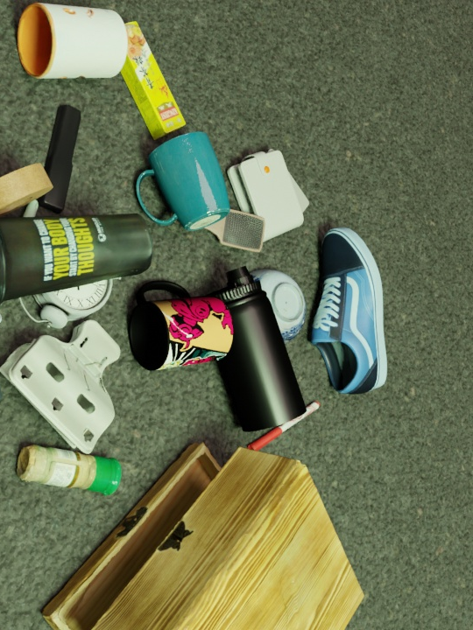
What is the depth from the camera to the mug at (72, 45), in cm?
95.4
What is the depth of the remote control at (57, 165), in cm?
95.5
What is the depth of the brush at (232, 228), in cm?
106.0
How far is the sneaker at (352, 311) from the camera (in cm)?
113.7
